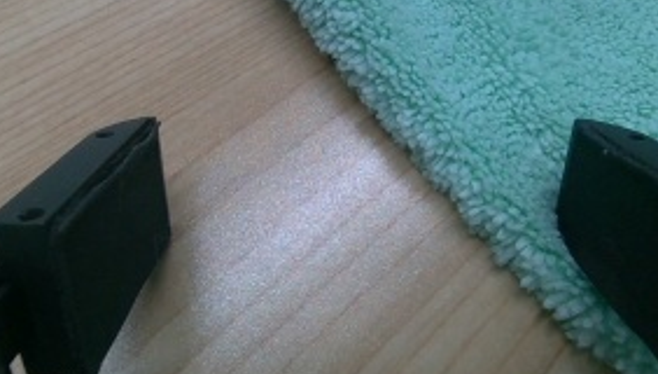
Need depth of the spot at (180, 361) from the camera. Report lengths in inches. Roughly 4 in.
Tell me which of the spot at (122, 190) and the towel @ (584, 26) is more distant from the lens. I think the towel @ (584, 26).
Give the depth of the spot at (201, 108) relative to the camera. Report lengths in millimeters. It's about 113 mm away.
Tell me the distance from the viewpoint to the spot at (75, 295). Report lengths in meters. Roughly 0.06 m.
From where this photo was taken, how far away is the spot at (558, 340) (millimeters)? It's about 94 mm away.
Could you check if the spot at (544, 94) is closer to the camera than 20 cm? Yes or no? yes
